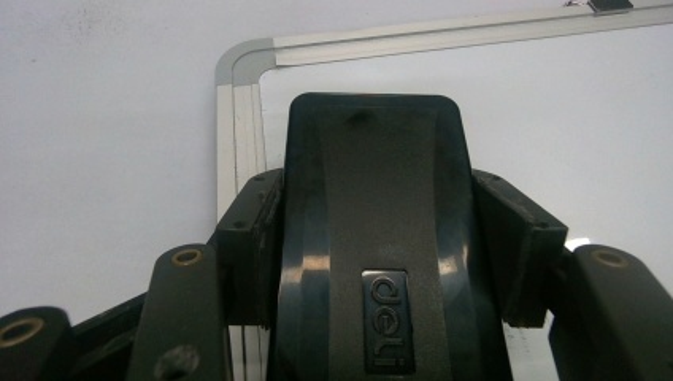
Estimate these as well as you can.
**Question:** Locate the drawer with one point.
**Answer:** Drawer not found

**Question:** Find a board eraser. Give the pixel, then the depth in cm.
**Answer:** column 376, row 207, 8.2 cm

